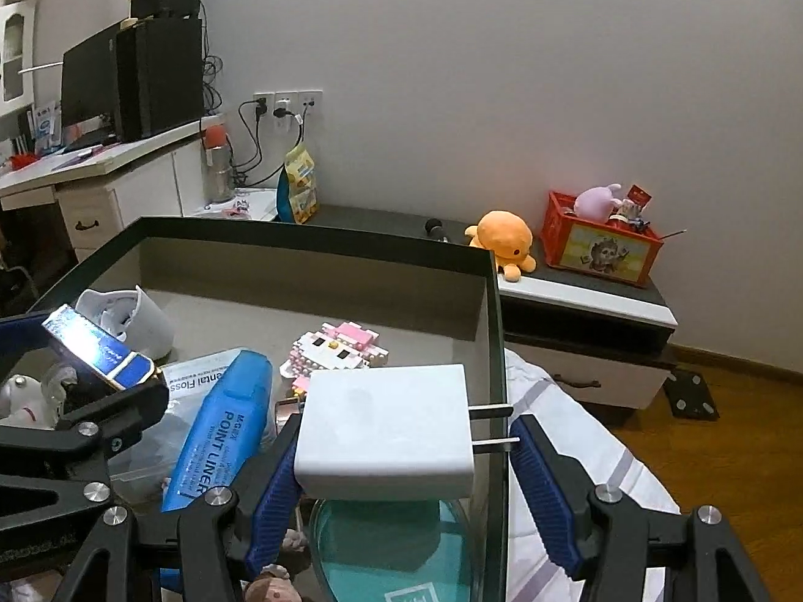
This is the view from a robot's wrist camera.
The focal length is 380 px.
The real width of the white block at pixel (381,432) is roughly 1.9 inches.
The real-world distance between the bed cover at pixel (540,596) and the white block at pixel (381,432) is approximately 4.1 inches.
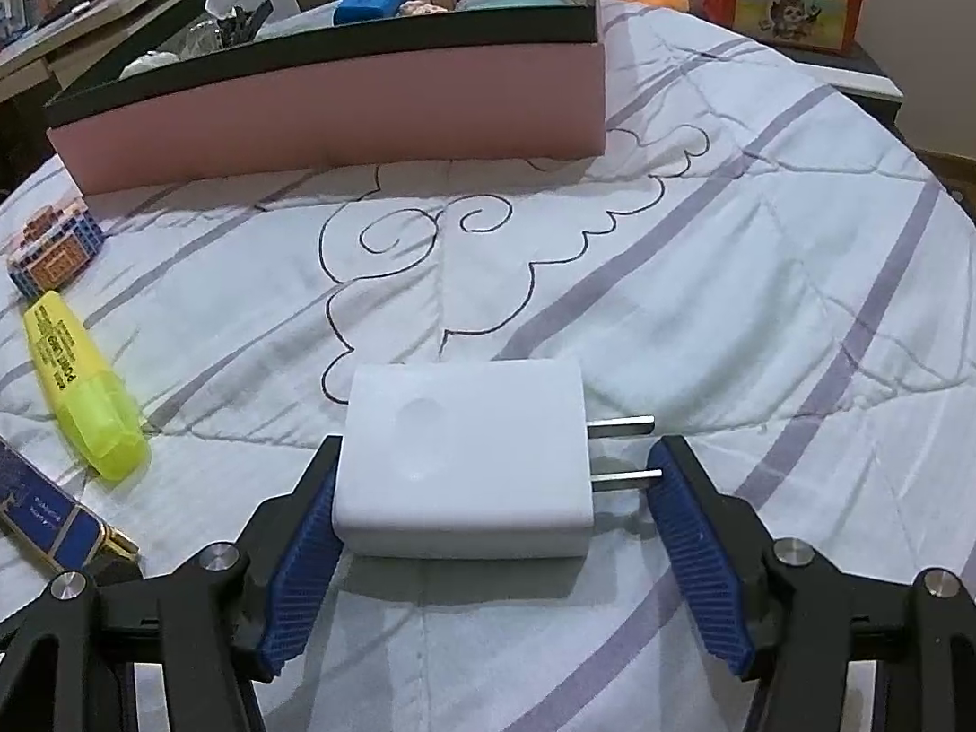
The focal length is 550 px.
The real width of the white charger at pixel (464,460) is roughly 1.9 inches.
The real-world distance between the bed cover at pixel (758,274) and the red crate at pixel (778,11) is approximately 42.0 inches.
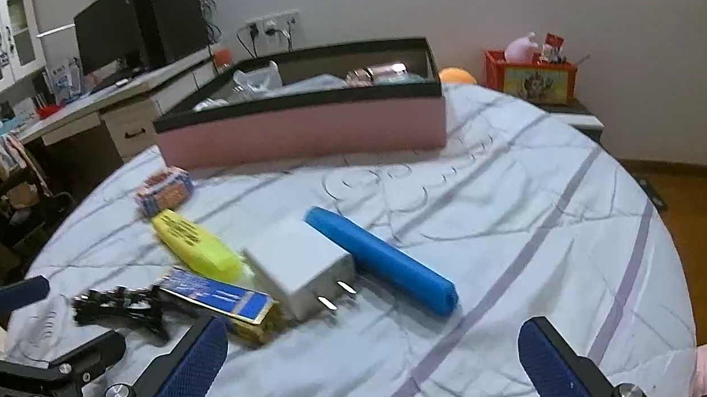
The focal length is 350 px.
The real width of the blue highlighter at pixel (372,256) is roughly 0.7 inches.
